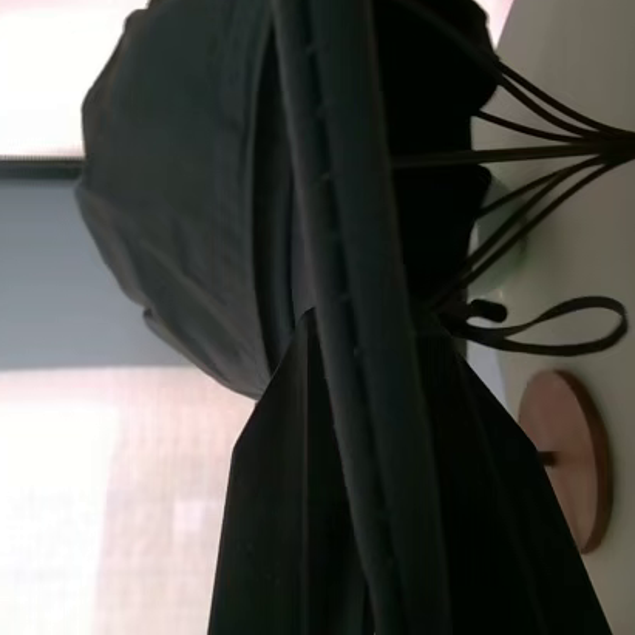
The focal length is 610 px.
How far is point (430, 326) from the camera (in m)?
0.082
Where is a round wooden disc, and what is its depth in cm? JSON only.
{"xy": [575, 456], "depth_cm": 45.3}
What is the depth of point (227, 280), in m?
0.149
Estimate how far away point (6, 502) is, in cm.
73.0
